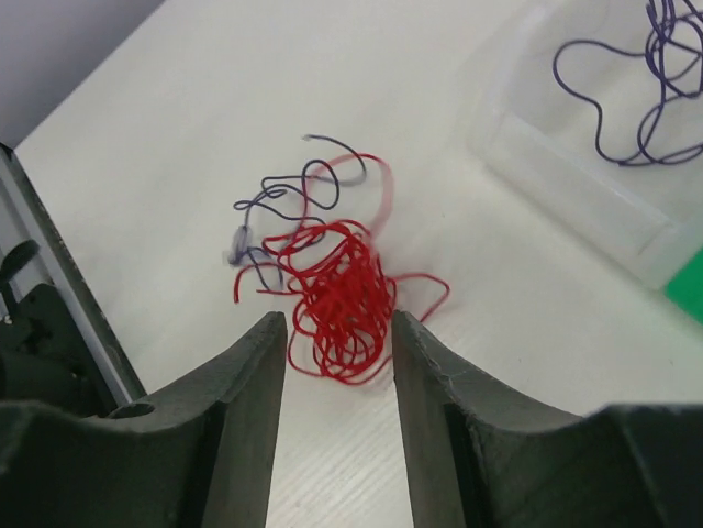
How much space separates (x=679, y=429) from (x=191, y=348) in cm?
30.5

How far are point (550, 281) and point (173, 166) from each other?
0.288 m

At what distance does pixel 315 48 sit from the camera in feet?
1.205

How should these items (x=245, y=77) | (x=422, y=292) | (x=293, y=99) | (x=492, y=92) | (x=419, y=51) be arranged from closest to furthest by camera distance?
(x=492, y=92) < (x=422, y=292) < (x=419, y=51) < (x=293, y=99) < (x=245, y=77)

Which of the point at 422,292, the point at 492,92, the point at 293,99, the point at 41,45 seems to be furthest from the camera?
the point at 41,45

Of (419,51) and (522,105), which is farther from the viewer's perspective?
(419,51)

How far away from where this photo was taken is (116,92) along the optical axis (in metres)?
0.431

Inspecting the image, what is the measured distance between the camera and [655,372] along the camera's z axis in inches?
8.67

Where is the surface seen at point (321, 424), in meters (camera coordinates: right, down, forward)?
(-0.017, 0.088, 0.262)

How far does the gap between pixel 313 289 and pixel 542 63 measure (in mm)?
162

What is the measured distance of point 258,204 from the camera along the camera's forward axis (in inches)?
13.03

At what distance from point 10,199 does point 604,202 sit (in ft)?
1.582

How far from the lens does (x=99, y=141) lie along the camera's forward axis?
0.415m

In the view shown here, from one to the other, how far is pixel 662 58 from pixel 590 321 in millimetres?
159

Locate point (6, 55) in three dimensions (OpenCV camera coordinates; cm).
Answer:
(-32.7, -19.7, 43.9)

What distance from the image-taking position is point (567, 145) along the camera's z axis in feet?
0.879

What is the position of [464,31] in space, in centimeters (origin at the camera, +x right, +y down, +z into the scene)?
(7.7, -16.0, 32.7)

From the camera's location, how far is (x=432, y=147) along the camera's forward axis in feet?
0.990

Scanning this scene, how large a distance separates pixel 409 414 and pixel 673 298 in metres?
0.159

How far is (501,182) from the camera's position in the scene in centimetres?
27.8

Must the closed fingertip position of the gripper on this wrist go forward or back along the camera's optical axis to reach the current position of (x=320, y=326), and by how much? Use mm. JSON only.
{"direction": "forward", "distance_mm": 108}

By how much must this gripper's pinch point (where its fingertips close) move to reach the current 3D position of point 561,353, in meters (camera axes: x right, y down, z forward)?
(0.109, 0.027, 0.086)

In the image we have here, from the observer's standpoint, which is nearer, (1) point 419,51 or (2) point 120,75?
(1) point 419,51

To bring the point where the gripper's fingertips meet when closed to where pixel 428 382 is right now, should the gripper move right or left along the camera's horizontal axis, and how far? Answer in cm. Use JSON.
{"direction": "right", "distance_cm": 1.9}

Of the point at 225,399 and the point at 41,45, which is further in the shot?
the point at 41,45

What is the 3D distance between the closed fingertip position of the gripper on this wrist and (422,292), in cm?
12.8

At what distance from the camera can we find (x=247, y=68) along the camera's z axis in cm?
38.4
